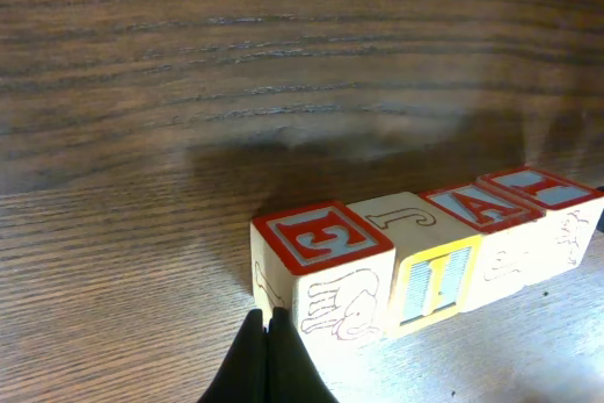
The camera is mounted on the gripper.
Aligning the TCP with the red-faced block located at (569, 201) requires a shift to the right.
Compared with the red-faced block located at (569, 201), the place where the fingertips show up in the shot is lower.
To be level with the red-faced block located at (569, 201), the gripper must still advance 0.04 meters.
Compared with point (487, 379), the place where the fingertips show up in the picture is higher.
